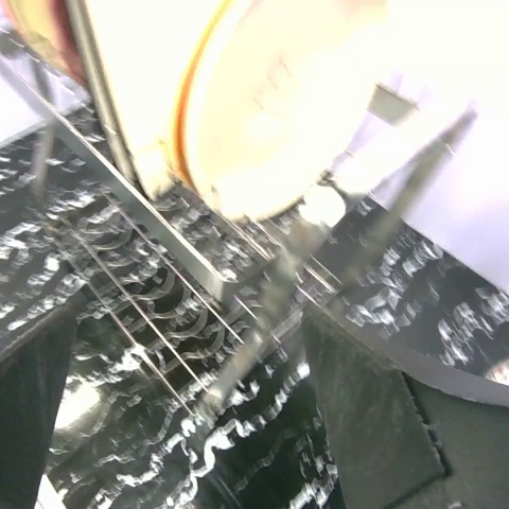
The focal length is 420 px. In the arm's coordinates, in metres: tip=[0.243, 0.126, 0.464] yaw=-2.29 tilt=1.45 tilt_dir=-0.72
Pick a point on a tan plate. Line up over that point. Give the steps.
Tan plate: pixel (279, 89)
Going straight down, the gripper lands at: (188, 470)
Gap right in the picture: about 0.063 m
Gap up in the picture: about 0.189 m
Picture right, in the arm's axes = (cos(yaw), sin(yaw)) = (cos(-2.29), sin(-2.29)) = (-0.659, -0.752)
Picture up, in the arm's axes = (-sin(yaw), cos(yaw)) = (0.752, -0.659)
Move = gap right * picture right + gap up * picture up = 0.063 * (-0.659, -0.752) + 0.189 * (0.752, -0.659) = (0.101, -0.172) m
Goal = tip + move = (0.243, 0.126) + (0.101, -0.172) = (0.344, -0.046) m
Distance to move = sqrt(0.101^2 + (-0.172)^2) = 0.199 m
Lined up already (within 0.02 m)? 0.199 >= 0.02, so no
